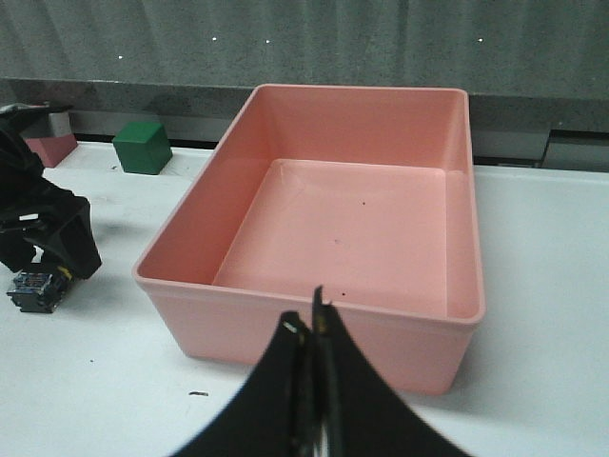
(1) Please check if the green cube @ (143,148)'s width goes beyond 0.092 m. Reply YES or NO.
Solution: NO.
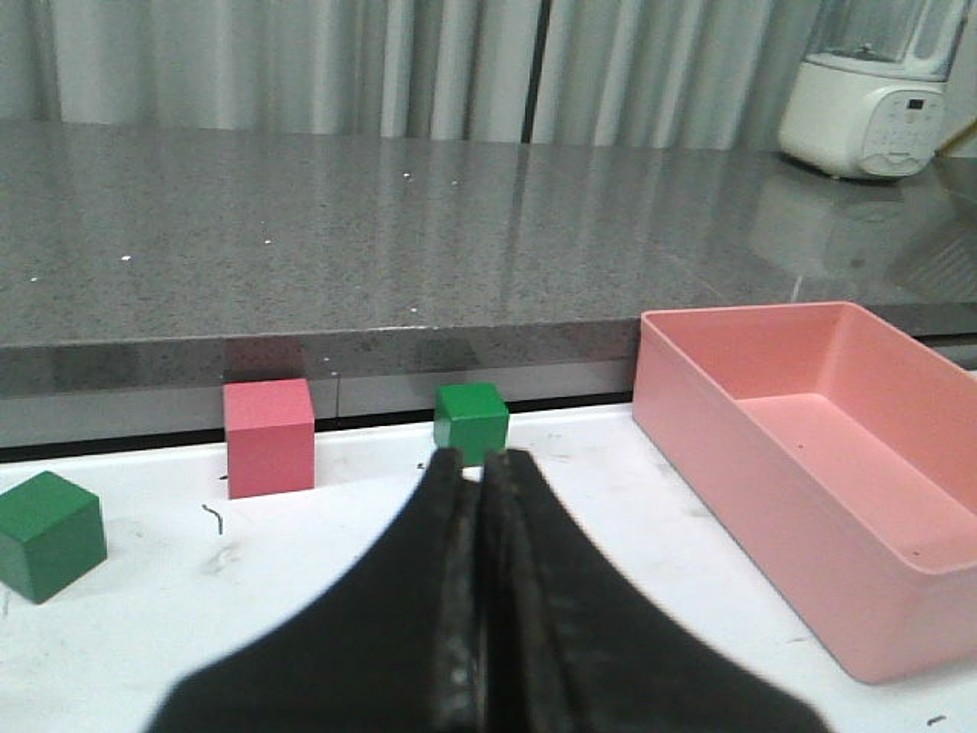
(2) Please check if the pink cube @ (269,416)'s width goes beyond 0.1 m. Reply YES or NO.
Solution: NO.
